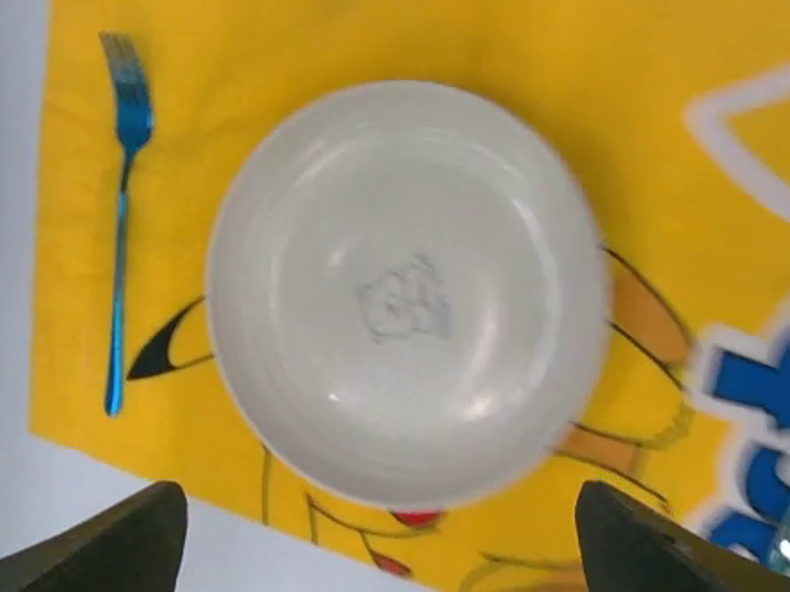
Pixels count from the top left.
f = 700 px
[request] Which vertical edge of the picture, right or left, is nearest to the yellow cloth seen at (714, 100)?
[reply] Right
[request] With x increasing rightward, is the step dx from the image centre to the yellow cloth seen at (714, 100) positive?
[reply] Yes
